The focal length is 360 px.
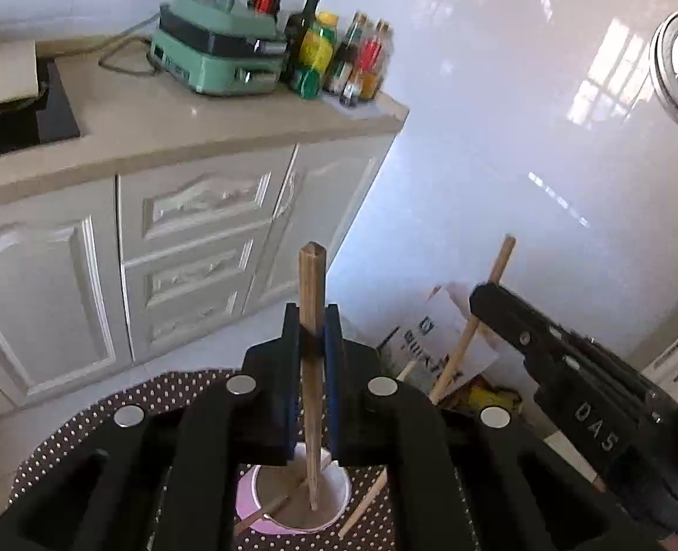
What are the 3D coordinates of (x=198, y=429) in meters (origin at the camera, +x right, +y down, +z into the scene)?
(-0.027, 0.031, 0.064)

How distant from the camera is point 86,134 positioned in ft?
1.488

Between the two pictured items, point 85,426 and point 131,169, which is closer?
point 85,426

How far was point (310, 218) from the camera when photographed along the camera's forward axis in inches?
41.08

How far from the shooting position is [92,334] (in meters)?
0.707

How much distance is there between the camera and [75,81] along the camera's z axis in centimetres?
53.9

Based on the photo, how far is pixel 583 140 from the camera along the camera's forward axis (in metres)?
0.694

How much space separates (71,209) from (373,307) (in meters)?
1.058

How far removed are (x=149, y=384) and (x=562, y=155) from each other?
95.1cm

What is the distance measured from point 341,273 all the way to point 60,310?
3.266ft

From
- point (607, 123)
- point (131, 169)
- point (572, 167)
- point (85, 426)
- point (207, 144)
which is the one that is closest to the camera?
point (85, 426)

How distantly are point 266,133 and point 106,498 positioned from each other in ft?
2.308

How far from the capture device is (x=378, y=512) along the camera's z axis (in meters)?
0.351

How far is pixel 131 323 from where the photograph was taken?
31.00 inches

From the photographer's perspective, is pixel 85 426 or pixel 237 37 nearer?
pixel 85 426

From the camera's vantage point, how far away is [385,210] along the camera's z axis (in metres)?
1.156

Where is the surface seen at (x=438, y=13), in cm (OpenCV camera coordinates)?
(29.4, -70.8, 78.8)

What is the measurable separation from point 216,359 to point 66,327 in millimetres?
553

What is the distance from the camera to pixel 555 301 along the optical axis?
0.882 metres

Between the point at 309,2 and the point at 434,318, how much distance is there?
2.999 ft

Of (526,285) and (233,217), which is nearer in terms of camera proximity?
(233,217)

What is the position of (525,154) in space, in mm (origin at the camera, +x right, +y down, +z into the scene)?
(484, -292, 807)

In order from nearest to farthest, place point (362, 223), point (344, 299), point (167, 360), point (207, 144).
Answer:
1. point (207, 144)
2. point (167, 360)
3. point (362, 223)
4. point (344, 299)
